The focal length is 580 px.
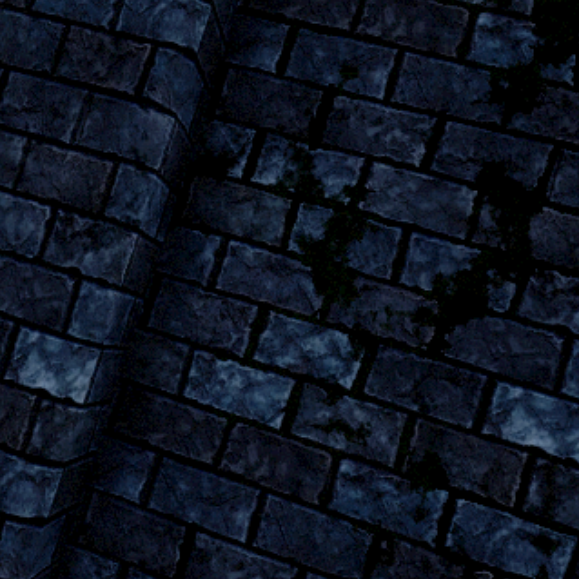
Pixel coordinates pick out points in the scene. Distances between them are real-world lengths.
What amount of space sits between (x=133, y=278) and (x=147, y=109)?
516 mm

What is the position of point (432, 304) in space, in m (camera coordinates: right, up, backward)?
(0.46, -0.05, -1.92)

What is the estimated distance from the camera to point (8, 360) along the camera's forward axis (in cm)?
169

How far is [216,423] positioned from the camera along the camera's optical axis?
1917 millimetres

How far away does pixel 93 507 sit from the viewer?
6.26ft

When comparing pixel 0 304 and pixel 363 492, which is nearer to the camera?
pixel 0 304

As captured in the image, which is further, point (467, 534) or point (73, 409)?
point (467, 534)

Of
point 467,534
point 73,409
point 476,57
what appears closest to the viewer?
point 73,409

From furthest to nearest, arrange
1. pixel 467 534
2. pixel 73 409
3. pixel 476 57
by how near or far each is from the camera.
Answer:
pixel 476 57 > pixel 467 534 > pixel 73 409

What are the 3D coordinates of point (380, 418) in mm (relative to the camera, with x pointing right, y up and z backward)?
(291, -423, -1887)

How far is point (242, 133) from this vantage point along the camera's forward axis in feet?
6.69

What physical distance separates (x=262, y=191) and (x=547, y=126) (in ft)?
3.11

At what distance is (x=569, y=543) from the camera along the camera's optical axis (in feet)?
5.92

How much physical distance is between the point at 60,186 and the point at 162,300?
1.63ft

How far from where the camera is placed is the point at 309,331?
1.94m

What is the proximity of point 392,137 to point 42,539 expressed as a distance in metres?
1.71

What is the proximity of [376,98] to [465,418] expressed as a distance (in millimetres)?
1097

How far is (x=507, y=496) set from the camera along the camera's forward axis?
1.83 metres

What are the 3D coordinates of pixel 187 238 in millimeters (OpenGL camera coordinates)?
(-355, 171, -2004)

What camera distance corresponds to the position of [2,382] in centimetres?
169

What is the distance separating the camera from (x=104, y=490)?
191 centimetres

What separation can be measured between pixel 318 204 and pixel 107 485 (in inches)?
47.1

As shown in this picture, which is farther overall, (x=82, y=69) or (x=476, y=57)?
(x=476, y=57)
